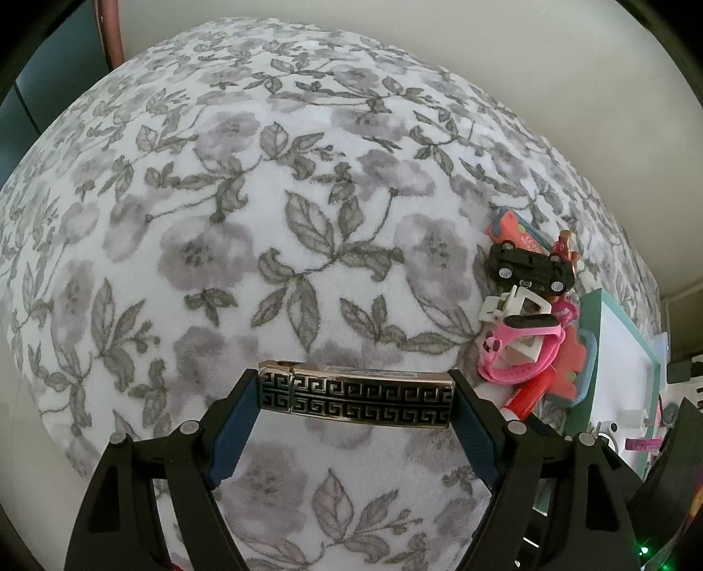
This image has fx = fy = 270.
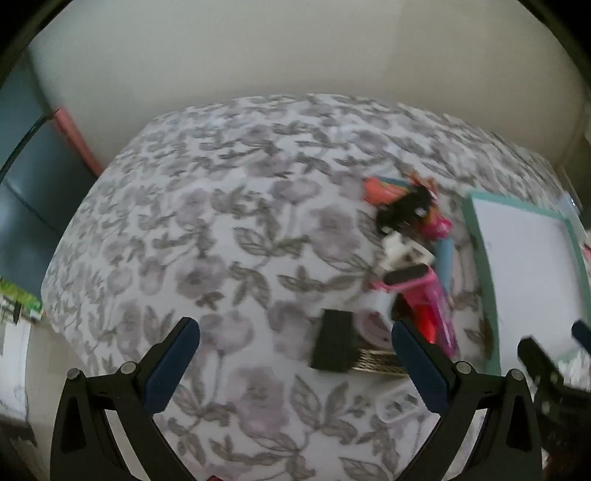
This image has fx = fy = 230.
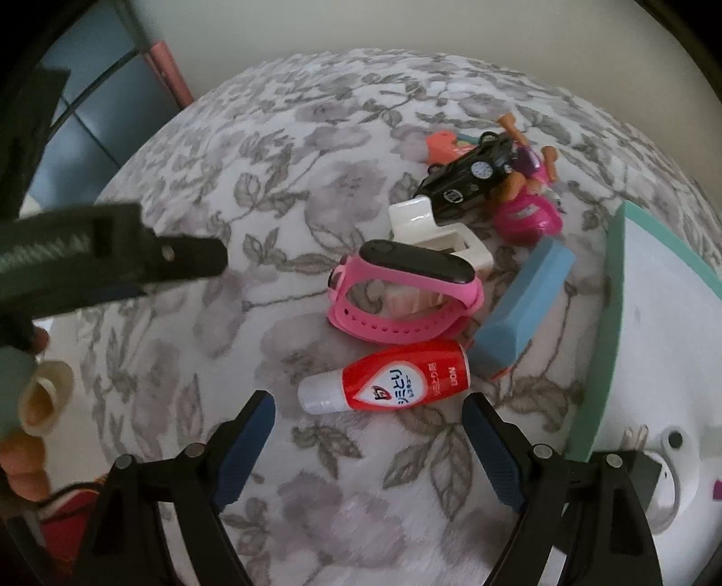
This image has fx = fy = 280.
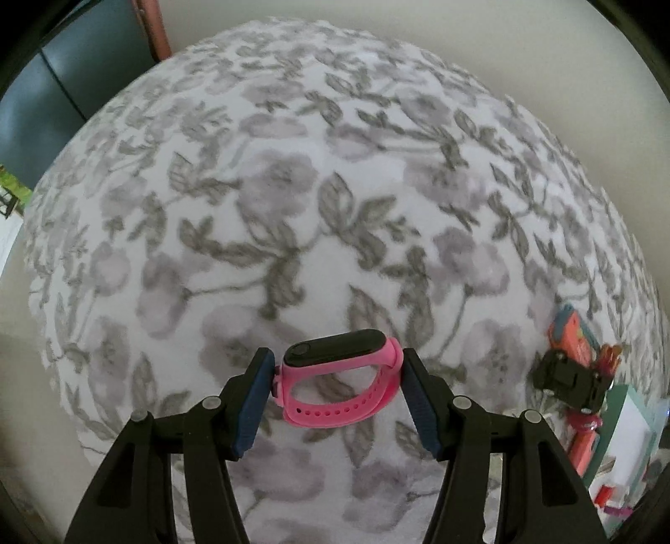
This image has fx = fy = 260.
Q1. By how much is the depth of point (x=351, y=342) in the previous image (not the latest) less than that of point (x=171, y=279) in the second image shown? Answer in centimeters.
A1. 11.6

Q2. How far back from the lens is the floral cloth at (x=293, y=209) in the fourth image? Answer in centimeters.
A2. 17.0

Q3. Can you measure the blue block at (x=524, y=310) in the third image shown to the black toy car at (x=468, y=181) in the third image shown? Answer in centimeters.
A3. 7.0

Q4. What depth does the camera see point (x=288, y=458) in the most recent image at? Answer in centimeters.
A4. 12.8

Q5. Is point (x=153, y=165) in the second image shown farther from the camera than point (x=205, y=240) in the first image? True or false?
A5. true

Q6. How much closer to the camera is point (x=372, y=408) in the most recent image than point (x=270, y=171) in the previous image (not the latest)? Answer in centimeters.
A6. 9.5

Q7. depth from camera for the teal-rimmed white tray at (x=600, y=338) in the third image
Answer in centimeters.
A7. 10.6

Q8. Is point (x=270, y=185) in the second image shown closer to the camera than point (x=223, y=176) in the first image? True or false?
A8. false

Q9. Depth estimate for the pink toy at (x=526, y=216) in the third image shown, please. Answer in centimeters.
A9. 11.2

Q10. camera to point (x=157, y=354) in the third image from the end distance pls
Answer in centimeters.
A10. 7.1

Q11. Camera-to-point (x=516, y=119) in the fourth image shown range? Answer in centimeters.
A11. 22.2

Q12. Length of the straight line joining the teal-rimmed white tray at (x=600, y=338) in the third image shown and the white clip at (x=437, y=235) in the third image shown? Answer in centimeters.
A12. 10.3

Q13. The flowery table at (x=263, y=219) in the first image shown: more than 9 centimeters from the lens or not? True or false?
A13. true

